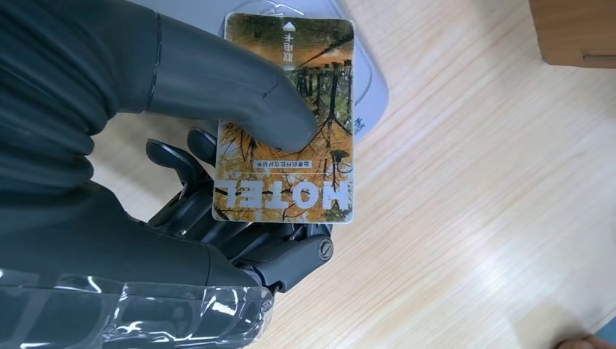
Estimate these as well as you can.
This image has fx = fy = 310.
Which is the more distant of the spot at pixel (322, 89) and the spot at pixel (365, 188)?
The spot at pixel (365, 188).
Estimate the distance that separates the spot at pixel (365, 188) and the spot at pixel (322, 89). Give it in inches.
Roughly 4.2 in.
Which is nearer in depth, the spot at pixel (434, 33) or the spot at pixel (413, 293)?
The spot at pixel (434, 33).
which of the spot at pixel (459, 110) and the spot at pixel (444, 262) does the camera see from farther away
The spot at pixel (444, 262).
